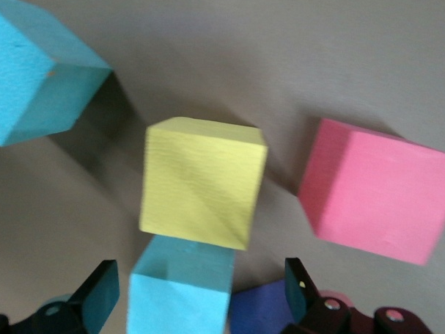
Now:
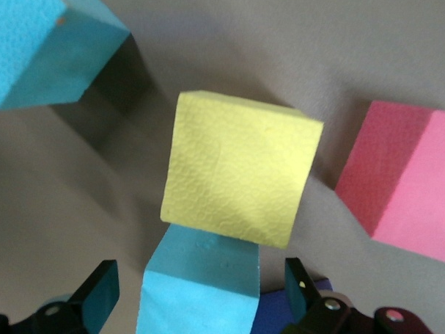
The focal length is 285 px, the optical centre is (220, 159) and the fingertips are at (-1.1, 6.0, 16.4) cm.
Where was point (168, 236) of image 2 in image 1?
[152, 244]
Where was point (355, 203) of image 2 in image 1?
[309, 207]
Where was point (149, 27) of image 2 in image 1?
[129, 65]
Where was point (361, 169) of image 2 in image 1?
[313, 178]
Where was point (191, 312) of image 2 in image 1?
[174, 307]
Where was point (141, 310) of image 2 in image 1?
[131, 309]
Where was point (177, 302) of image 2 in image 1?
[161, 299]
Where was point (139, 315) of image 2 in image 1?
[129, 312]
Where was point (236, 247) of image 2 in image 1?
[213, 250]
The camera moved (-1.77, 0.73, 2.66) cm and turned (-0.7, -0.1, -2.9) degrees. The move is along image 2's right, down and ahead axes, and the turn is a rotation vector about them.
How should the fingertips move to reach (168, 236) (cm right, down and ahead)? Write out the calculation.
Same point in image 1: (152, 244)
Lens distortion: small
Without the rotation = (152, 244) rotated by (0.7, 0.1, 2.9) degrees = (149, 237)
Disparity in x = 149 − 168 = -19 px
Pixels from centre = 149 − 220 = -71 px
Depth = (focal length × move right − pixels from centre × move ahead) / disparity = (285 × (-1.77) − (-71) × 2.66) / (-19) = (-504.45 − (-188.86)) / (-19) = -315.59 / (-19) = 16.6 cm
Right of the camera = (x − centre x) × depth / focal length = (168 − 220) × 16.6 / 285 = -3.0 cm
Down from the camera = (y − centre y) × depth / focal length = (236 − 159) × 16.6 / 285 = 4.5 cm
Offset = (right, down, depth) − fingertips = (-3.0, 4.5, 16.6) − (-1.1, 6.0, 16.4) = (-1.9, -1.5, 0.2) cm
Between the fingers? maybe
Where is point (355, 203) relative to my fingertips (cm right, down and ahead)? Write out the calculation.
Same point in image 1: (309, 207)
Lens distortion: small
Without the rotation = (309, 207) rotated by (0.7, 0.1, 2.9) degrees = (307, 208)
Disparity in x = 307 − 355 = -48 px
Pixels from centre = 307 − 220 = 87 px
Depth = (focal length × move right − pixels from centre × move ahead) / disparity = (285 × (-1.77) − 87 × 2.66) / (-48) = (-504.45 − 231.42) / (-48) = -735.87 / (-48) = 15.3 cm
Right of the camera = (x − centre x) × depth / focal length = (355 − 220) × 15.3 / 285 = 7.2 cm
Down from the camera = (y − centre y) × depth / focal length = (203 − 159) × 15.3 / 285 = 2.4 cm
Offset = (right, down, depth) − fingertips = (7.2, 2.4, 15.3) − (-1.1, 6.0, 16.4) = (8.3, -3.6, -1.1) cm
Between the fingers? no
